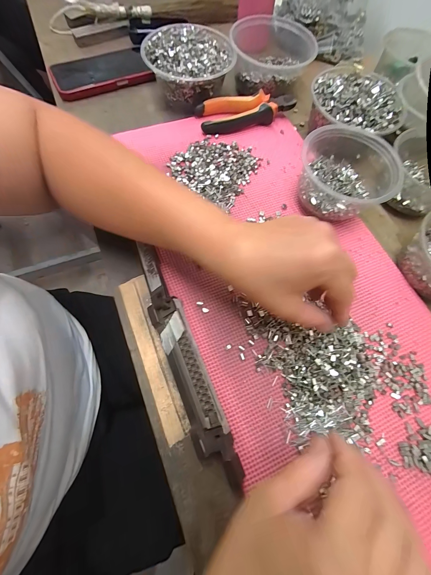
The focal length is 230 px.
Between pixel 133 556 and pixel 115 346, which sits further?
pixel 115 346

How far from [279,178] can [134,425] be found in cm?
44.7

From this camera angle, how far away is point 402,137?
30.7cm

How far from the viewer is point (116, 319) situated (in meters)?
0.429

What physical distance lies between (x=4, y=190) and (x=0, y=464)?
8.50 inches

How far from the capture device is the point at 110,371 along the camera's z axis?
0.417m

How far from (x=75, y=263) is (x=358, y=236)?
931mm

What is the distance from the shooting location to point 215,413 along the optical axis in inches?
8.39

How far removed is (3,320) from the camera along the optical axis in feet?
0.614

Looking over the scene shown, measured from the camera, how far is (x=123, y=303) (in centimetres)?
27.3

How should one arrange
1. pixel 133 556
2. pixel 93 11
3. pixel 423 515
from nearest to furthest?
pixel 423 515, pixel 133 556, pixel 93 11

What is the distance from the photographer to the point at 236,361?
0.242 meters

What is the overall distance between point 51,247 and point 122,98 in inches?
35.41

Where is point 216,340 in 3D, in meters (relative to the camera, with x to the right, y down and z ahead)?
(0.002, 0.056, 0.248)

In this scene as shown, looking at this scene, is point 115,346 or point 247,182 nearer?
point 247,182

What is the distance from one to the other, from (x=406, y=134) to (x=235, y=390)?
1.272 feet

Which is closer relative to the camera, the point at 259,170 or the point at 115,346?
the point at 259,170

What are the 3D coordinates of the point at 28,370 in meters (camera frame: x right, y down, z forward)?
(-0.159, 0.070, 0.199)

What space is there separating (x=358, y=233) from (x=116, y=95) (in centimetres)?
44.0

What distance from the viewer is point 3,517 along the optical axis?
0.163 m

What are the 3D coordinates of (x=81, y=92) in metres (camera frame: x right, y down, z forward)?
(-0.214, -0.311, 0.375)

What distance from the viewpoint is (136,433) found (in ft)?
1.249

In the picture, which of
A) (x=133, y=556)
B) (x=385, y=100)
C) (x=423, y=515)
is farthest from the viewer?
(x=385, y=100)
